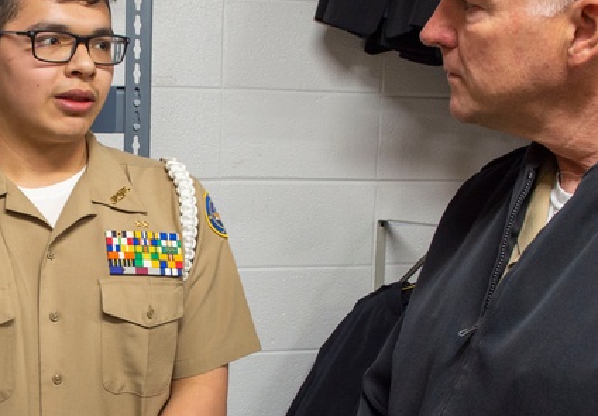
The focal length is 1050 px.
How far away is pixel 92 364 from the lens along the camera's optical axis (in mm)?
1557

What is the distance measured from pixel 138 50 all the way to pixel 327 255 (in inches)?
42.3

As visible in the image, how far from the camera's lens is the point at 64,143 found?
1.63 meters

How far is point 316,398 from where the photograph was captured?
2395 millimetres

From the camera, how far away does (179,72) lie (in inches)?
97.5

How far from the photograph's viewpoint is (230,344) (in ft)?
5.48

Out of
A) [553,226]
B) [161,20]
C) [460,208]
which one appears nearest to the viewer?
[553,226]

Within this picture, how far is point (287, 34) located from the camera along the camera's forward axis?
258cm

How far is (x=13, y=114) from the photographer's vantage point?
1.58 metres

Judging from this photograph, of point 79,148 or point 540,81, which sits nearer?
point 540,81

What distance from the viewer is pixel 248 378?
261 cm

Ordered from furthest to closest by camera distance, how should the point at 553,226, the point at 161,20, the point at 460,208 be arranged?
the point at 161,20
the point at 460,208
the point at 553,226

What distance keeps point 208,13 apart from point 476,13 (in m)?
1.32

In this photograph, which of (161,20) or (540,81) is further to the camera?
(161,20)

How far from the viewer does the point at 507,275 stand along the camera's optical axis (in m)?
1.21

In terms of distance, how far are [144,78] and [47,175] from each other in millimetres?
245

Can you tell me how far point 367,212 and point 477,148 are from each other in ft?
1.12

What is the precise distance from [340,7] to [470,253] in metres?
1.20

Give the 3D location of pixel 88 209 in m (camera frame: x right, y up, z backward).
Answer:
(-0.32, 0.00, -1.59)

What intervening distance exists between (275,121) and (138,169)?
913mm

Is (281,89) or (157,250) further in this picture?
(281,89)

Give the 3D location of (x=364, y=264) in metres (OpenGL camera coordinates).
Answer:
(0.16, -0.15, -2.72)

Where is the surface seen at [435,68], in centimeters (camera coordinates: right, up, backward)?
(33, 34, -269)
